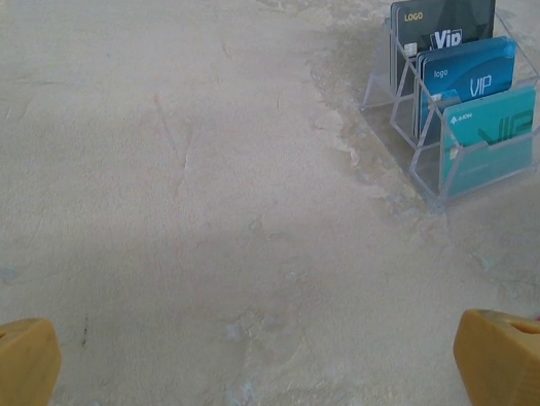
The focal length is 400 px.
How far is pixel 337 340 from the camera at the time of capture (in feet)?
0.710

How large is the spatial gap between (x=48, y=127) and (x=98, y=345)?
0.455ft

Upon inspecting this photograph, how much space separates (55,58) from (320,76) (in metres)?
0.197

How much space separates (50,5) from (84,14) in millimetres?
27

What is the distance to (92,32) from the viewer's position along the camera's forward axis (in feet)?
0.948

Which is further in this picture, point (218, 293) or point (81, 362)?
point (218, 293)

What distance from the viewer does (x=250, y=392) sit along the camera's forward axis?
0.195 m

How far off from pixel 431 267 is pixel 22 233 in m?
0.236

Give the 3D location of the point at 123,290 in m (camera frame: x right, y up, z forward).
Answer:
(-0.075, -0.045, 0.205)

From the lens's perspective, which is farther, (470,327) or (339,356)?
(339,356)

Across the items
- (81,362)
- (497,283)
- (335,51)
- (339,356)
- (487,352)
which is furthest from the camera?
(335,51)

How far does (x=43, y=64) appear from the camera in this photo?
264 millimetres

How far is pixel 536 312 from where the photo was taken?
0.823 feet

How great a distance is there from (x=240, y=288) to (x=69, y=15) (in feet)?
0.807

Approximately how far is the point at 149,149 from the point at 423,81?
6.97 inches

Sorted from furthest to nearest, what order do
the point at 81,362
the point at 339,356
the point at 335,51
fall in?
the point at 335,51
the point at 339,356
the point at 81,362

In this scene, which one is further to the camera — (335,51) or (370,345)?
(335,51)

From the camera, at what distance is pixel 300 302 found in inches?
8.75

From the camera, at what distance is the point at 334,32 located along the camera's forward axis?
1.140 feet

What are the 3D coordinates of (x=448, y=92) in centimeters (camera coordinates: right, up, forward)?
(11.8, 7.3, 26.7)

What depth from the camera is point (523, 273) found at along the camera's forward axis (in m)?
0.263

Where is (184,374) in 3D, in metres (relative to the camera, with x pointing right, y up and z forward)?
(-0.041, -0.082, 0.192)

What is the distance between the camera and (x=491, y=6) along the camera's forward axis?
0.940ft
